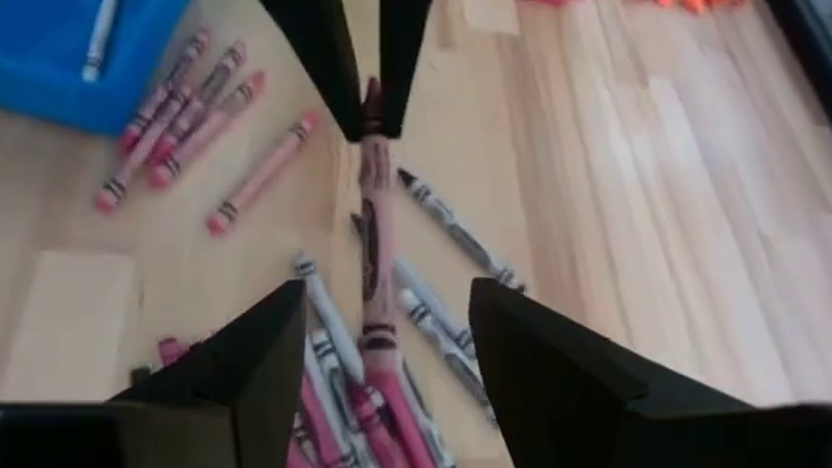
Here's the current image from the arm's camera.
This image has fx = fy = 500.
1. what side of the grey crayon at pixel (x=468, y=245) is the gripper on, horizontally speaking, in this image?
left
2. Toward which side of the frame must the grey crayon at pixel (x=468, y=245) be moved to get to the pink crayon at pixel (x=161, y=174)? Say left or right.
left
3. Which way in the image, up or down, should the robot move the pink crayon at pixel (x=161, y=174) to put it at the grey crayon at pixel (x=468, y=245)?
down
